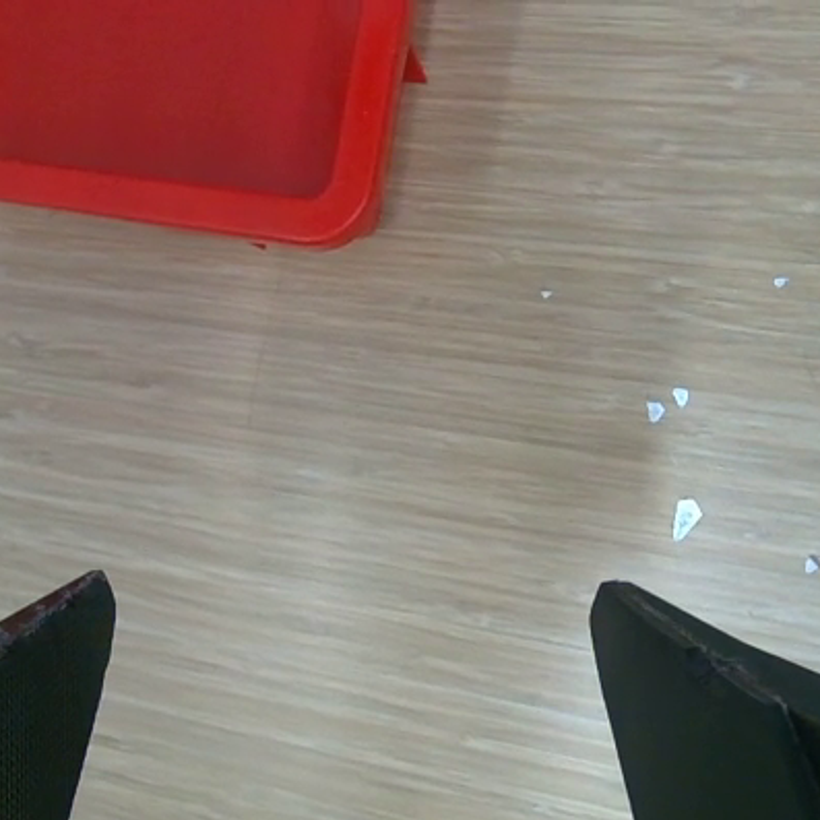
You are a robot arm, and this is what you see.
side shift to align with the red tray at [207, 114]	left 6.3 cm
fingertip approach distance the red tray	24.7 cm
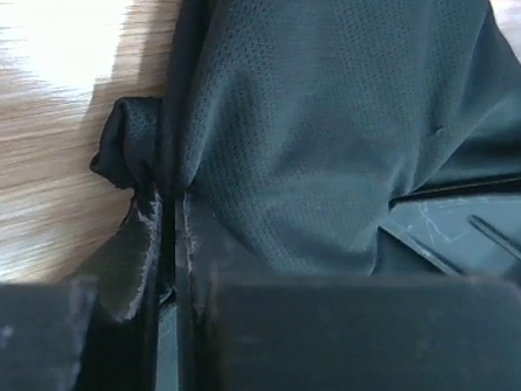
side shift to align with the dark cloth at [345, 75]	right 5.1 cm
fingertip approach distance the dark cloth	3.0 cm
